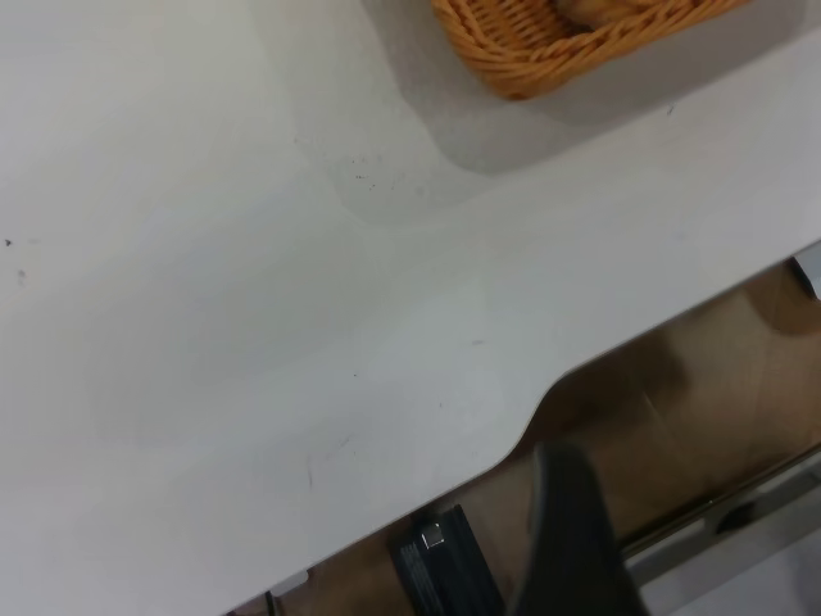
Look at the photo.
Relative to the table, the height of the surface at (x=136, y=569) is 0.00 meters.
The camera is 0.40 meters above the table.
